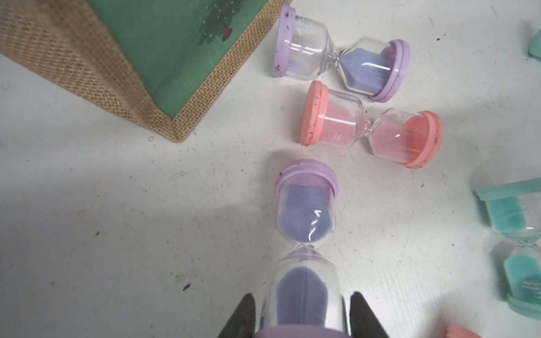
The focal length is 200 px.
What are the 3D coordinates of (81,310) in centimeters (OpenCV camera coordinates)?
(-12.2, 8.6, 13.6)

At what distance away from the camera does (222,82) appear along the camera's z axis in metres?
0.18

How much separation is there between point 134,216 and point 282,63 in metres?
0.16

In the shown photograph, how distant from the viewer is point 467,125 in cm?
20.7

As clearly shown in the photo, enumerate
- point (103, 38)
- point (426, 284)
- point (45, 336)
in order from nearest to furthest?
point (103, 38), point (45, 336), point (426, 284)

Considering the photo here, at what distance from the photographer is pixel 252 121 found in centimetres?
17.7

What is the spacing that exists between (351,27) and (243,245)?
0.23m

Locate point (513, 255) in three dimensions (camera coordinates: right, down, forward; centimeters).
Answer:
(21.3, 7.0, 15.9)

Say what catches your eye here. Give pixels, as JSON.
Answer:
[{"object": "purple hourglass", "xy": [305, 210]}]

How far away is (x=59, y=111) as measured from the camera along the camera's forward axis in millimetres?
163

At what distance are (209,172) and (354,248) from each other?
0.13 m

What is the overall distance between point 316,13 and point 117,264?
274 millimetres

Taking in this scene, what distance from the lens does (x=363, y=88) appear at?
0.18 metres

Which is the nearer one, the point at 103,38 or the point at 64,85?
the point at 103,38

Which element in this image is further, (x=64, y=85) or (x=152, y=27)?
(x=64, y=85)

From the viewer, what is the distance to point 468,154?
0.648 feet

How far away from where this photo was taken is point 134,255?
14.6 cm

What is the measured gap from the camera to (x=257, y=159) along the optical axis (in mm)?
170
